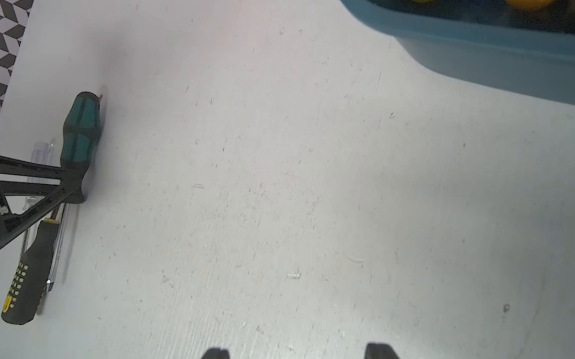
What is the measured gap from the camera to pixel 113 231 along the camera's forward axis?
282mm

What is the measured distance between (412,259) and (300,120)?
3.51 inches

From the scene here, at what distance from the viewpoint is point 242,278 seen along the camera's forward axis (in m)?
0.20

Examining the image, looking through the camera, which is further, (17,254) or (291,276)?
(17,254)

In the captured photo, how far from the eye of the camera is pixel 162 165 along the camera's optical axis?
0.860 ft

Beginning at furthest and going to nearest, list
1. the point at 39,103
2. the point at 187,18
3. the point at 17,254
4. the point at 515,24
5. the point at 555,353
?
the point at 39,103, the point at 17,254, the point at 187,18, the point at 515,24, the point at 555,353

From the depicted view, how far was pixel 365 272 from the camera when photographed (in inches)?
6.49

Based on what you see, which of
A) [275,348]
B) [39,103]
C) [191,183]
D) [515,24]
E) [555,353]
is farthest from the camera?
[39,103]

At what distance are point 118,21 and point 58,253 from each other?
0.739ft

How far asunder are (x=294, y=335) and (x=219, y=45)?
0.614ft

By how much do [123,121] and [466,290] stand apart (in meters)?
0.28

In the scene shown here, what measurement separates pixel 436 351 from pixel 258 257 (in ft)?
0.31

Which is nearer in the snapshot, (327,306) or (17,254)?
(327,306)

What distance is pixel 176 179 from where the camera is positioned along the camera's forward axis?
0.25 m

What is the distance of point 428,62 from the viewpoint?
0.477 feet

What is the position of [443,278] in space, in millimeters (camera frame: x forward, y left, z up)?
(147, -62, -37)

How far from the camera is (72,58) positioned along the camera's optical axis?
39.6 centimetres

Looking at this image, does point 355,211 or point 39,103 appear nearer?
point 355,211

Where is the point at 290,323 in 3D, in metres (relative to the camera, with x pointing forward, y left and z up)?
(0.181, -0.001, -0.067)

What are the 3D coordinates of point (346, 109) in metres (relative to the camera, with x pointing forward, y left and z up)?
(0.184, -0.031, 0.035)

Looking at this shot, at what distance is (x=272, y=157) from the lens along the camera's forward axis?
206 millimetres

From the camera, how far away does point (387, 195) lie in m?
0.17

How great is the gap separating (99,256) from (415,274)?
249 mm
